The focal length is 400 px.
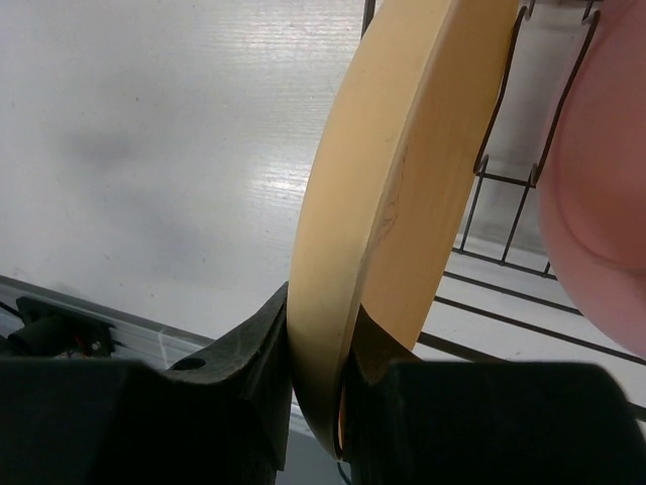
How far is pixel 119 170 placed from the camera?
0.446 m

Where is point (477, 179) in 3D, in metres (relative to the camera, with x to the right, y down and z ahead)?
(0.110, -0.046, 0.296)

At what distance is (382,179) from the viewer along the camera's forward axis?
2.74 inches

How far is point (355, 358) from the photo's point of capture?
0.078 metres

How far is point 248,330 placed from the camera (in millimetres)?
96

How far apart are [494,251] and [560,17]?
0.162m

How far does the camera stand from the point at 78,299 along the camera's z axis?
58.3 centimetres

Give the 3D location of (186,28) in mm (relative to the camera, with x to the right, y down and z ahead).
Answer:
(-128, -187, 347)

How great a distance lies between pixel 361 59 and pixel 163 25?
1.175 feet

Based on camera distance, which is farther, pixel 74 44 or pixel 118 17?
pixel 74 44

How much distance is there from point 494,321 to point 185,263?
33.5 centimetres

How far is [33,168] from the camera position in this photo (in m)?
0.506

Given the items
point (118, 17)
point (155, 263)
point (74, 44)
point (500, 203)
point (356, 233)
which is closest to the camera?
point (356, 233)

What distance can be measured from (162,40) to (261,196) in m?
0.168

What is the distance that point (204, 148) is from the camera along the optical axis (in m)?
0.387

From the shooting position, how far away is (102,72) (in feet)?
1.320

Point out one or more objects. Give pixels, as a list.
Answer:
- orange plate (404, 172)
- pink plate (598, 202)

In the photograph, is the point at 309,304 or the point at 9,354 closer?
the point at 309,304
